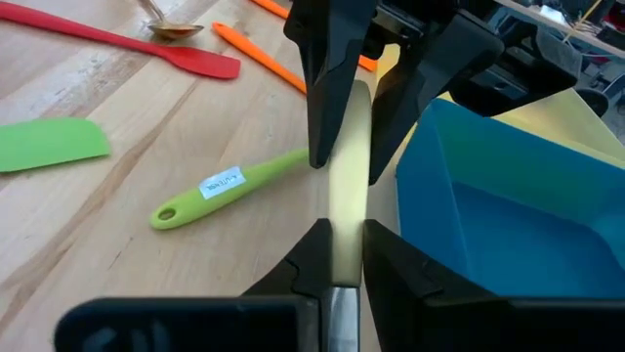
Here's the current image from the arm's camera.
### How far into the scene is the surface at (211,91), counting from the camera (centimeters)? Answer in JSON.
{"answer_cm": 27.3}

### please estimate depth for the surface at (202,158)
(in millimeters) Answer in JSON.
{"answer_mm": 223}

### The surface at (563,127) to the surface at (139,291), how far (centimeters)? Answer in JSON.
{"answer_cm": 49.9}

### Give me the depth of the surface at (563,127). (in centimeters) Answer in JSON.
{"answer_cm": 40.7}

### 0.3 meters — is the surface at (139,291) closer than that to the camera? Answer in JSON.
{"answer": true}

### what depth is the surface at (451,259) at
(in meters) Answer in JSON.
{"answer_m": 0.158}

